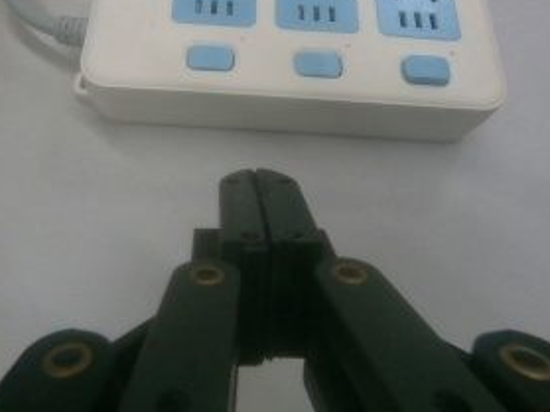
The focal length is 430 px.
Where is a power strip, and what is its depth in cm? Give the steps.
Pixel: (292, 42)
Opposite edges: (32, 27), (500, 64)
Apparent span = √((500 - 32)² + (64 - 27)²) = 469 px
Actual span ≈ 19.5 cm
Depth = focal length · actual span / apparent span = 430 · 19.5 / 469 = 17.9 cm
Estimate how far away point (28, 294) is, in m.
0.161
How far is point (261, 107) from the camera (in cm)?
16.8
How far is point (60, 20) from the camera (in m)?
0.182
